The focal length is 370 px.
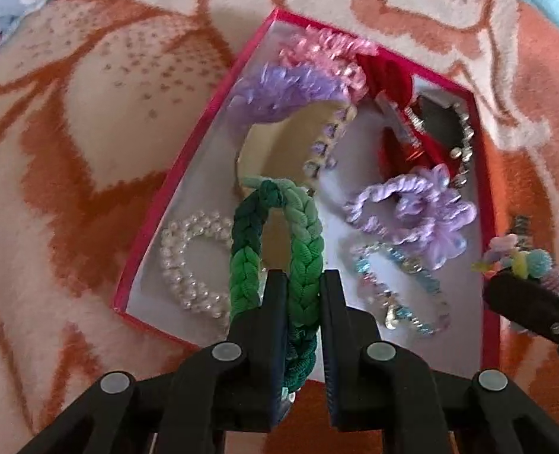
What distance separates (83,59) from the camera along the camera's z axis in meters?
0.245

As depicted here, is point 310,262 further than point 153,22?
No

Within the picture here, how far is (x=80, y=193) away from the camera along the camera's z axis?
0.638 ft

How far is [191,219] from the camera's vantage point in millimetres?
195

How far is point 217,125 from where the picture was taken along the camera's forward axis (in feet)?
0.744

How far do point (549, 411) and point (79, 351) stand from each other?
0.305 metres

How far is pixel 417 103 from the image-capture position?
29.4cm

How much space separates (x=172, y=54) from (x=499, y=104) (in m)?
0.378

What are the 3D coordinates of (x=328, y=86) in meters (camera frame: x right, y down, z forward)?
(0.033, -0.095, 0.235)

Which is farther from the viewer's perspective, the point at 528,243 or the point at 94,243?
the point at 528,243

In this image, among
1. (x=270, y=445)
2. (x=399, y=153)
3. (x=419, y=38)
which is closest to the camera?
(x=270, y=445)

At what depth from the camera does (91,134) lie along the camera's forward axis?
21.7 centimetres

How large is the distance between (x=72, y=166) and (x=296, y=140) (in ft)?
0.462

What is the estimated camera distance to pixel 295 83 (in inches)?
9.08

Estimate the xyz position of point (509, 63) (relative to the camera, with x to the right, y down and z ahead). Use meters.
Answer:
(0.324, -0.224, 0.403)

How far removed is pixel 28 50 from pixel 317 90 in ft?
0.841

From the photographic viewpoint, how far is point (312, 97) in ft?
0.757

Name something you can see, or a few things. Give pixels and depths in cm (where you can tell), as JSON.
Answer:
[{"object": "green braided hair tie", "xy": [281, 237]}, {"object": "pearl bracelet", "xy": [189, 267]}, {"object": "beaded bracelet", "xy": [396, 290]}, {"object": "pastel bead-ball hair accessory", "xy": [521, 261], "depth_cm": 13.9}, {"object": "pink-rimmed box", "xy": [177, 178], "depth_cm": 19.8}]
